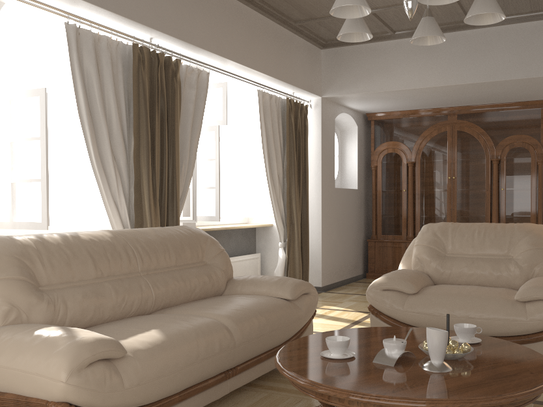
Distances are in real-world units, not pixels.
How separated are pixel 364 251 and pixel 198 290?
194 inches

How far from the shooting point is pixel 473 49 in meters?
5.98

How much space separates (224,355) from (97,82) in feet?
7.05

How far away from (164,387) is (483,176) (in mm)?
5913

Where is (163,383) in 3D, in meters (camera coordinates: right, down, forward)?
(-0.45, 0.75, 2.39)

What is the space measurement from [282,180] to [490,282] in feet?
9.32

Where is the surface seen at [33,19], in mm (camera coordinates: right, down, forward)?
(-1611, -1248, 4030)

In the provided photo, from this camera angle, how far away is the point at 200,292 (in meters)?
3.53

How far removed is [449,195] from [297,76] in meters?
2.70

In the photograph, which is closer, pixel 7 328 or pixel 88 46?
pixel 7 328

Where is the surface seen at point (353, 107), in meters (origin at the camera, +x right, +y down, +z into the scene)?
(1.08, -1.25, 7.54)

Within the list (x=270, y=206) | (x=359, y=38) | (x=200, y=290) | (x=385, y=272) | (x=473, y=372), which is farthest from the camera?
(x=385, y=272)

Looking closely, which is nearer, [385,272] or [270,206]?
[270,206]

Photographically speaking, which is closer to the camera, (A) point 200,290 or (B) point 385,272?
(A) point 200,290

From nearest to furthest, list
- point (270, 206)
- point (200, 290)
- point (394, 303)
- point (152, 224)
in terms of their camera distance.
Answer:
point (200, 290) → point (394, 303) → point (152, 224) → point (270, 206)

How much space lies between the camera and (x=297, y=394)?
3120 mm

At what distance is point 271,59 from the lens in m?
5.76

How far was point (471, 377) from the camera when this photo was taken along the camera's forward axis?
2110 millimetres

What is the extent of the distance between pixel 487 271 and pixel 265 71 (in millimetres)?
2888

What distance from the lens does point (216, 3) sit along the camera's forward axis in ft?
16.1

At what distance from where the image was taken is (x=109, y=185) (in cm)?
411

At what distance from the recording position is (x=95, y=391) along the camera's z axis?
207 centimetres

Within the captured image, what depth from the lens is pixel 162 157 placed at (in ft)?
14.7
